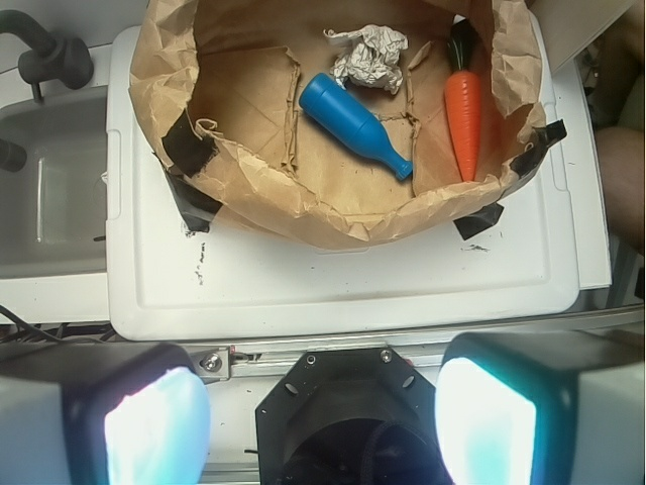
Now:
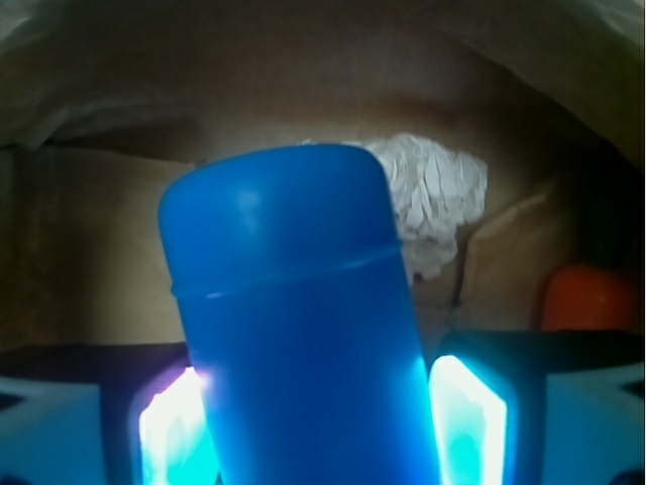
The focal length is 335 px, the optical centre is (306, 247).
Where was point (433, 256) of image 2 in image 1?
[393, 73]
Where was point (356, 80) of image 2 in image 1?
[351, 17]
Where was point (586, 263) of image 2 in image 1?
[456, 72]
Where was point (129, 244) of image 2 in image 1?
[241, 100]
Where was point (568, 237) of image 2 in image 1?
[449, 72]
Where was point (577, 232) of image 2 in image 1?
[452, 70]
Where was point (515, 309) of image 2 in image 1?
[434, 107]
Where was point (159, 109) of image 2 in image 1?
[262, 34]
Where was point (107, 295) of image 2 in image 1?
[226, 130]
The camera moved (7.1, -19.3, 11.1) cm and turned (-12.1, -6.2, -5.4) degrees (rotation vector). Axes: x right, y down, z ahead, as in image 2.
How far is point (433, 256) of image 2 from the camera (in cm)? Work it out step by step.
Same point in image 1: (393, 73)
Lens distortion: small
Without the rotation = (393, 73) rotated by (12.1, 6.2, 5.4) degrees = (473, -27)
Disparity in y = -27 - 256 = -283 px
Pixels from centre = -27 - 247 = -274 px
Depth = (focal length * move down - pixels from centre * move ahead) / disparity = (335 * (-19.3) - (-274) * 11.1) / (-283) = (-6465.5 - (-3041.4)) / (-283) = -3424.1 / (-283) = 12.1 cm
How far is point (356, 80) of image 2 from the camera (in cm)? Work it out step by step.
Same point in image 1: (351, 17)
Lens distortion: too large to triangulate
Depth by eye ~ 11.9 cm
